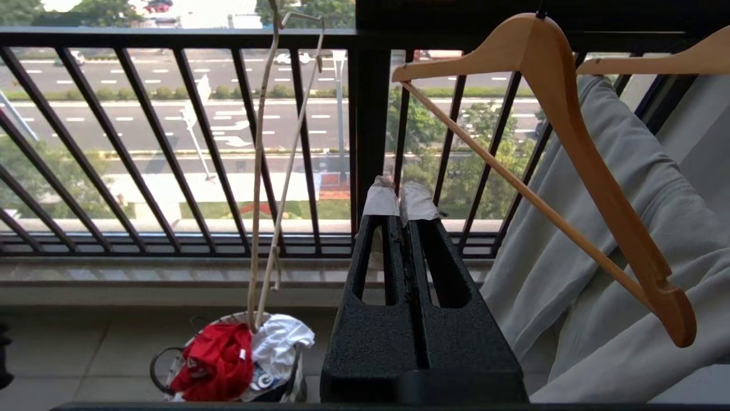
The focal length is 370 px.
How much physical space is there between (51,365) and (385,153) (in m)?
1.461

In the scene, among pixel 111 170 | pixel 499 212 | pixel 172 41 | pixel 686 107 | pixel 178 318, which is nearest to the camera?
pixel 172 41

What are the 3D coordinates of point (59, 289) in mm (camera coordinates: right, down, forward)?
(-1126, 307, 1346)

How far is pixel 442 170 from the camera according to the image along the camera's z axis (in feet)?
3.449

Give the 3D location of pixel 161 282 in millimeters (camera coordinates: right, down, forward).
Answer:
(-722, 268, 1299)

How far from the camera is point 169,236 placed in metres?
1.262

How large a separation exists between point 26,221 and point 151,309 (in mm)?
515

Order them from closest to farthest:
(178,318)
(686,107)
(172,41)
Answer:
(172,41) → (686,107) → (178,318)

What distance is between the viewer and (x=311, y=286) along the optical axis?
1318mm

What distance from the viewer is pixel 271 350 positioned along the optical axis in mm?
1063

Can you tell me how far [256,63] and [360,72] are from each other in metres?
0.230

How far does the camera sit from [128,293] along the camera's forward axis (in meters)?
1.364

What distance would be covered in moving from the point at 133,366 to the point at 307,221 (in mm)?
860

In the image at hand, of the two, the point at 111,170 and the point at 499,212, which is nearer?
the point at 111,170

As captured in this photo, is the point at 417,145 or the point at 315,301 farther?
the point at 315,301

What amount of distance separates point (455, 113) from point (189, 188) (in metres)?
0.797

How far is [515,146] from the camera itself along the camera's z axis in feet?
3.372

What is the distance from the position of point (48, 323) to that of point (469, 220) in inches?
65.95

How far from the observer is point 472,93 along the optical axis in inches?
34.91

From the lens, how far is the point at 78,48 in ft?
2.463

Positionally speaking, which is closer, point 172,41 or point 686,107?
point 172,41

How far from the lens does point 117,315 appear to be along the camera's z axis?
4.869 ft

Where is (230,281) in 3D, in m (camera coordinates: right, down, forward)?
(-0.480, 0.263, 1.298)
